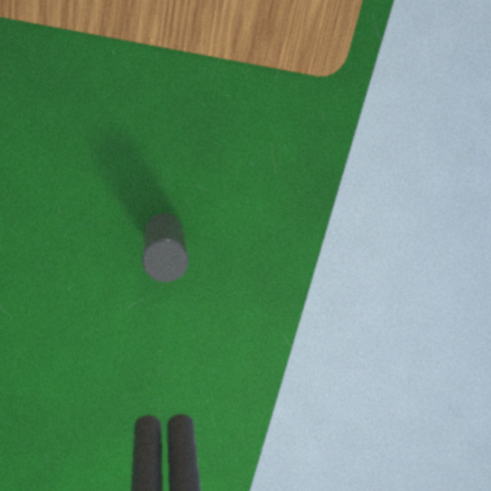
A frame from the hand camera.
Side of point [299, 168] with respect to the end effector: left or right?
Right.
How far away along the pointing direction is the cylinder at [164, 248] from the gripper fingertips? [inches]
7.6 in.
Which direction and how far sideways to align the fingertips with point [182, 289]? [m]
0.016 m to the right.
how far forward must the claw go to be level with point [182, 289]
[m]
0.248 m.
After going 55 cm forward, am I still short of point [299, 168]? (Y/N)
N.
